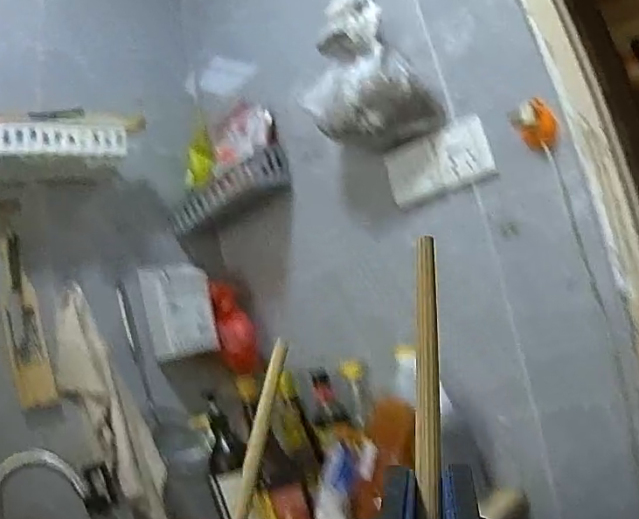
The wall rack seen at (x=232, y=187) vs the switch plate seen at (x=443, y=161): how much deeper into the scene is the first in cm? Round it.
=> 17
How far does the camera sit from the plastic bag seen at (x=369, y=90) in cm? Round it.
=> 76
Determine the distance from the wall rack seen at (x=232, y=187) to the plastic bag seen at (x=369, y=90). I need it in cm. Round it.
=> 31
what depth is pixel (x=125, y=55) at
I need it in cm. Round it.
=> 110
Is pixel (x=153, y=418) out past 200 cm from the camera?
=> No
